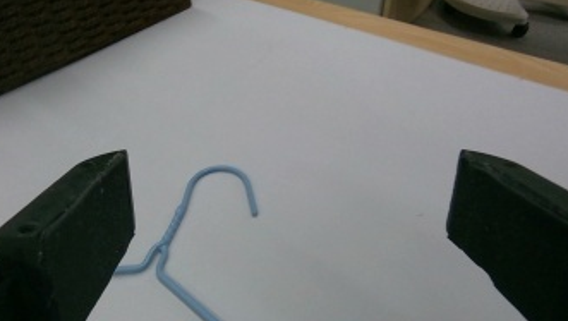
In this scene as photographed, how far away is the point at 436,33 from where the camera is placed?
48.4cm

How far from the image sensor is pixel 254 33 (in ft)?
1.499

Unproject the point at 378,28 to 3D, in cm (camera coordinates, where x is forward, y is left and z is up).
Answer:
(49.8, -12.4, 17.6)

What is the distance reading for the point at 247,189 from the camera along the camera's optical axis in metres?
0.278

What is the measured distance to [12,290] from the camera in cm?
5.9

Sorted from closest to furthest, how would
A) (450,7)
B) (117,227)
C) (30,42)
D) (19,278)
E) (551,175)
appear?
(19,278) < (117,227) < (551,175) < (30,42) < (450,7)

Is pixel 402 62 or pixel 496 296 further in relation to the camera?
pixel 402 62

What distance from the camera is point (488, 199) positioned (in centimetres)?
8.8

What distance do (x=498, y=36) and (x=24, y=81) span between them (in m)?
1.747

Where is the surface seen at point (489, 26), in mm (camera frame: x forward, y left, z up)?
(1665, -894, 587)

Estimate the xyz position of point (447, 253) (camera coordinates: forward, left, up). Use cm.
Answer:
(24.5, -10.2, -5.8)

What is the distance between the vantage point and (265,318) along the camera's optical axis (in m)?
0.214

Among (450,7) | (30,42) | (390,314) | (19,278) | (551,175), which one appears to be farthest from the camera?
(450,7)

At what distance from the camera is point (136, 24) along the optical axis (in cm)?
45.1

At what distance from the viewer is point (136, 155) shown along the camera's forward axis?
0.305 metres

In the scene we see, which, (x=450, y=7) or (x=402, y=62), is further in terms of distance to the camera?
(x=450, y=7)

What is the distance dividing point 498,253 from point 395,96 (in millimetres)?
292

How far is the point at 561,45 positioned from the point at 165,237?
1.818 m

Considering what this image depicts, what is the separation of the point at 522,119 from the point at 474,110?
38 mm

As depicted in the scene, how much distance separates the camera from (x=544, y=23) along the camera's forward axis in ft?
5.515

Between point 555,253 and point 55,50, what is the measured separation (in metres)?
0.455

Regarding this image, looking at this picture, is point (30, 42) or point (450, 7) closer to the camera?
point (30, 42)

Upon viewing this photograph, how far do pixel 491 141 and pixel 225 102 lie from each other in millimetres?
233
